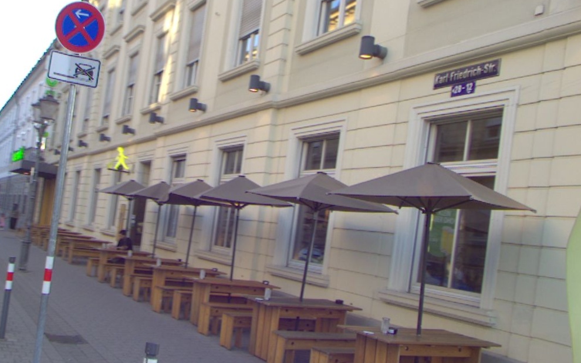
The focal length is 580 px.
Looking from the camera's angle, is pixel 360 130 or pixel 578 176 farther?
pixel 360 130

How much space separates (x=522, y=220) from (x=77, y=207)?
67.4ft

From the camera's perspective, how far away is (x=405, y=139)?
8333 mm

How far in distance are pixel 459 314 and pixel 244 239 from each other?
201 inches

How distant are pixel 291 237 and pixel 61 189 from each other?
67.2 ft

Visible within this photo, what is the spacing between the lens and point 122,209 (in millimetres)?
18412

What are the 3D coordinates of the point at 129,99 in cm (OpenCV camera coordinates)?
(-582, -290, 2061)

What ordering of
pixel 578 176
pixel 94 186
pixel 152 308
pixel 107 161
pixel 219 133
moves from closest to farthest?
pixel 578 176, pixel 152 308, pixel 219 133, pixel 107 161, pixel 94 186

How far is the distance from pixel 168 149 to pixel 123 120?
16.5ft

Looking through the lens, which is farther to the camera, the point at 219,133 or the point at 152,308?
the point at 219,133

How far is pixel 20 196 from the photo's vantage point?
1609 inches

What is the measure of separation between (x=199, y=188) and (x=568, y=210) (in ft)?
21.3

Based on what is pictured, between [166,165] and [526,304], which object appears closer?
[526,304]

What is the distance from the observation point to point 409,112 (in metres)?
8.37

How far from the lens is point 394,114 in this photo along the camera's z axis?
339 inches

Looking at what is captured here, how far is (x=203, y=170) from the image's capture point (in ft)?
43.9

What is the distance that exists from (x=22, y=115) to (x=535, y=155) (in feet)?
159

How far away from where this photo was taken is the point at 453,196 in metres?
5.43

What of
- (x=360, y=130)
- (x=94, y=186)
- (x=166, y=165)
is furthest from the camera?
(x=94, y=186)

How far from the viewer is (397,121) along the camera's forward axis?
8.51m

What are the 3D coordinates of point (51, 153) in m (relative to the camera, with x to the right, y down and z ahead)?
(-13.75, -1.62, 31.83)

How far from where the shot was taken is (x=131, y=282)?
11.7 metres

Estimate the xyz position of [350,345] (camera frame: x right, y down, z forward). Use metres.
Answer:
(0.73, 2.00, 7.46)
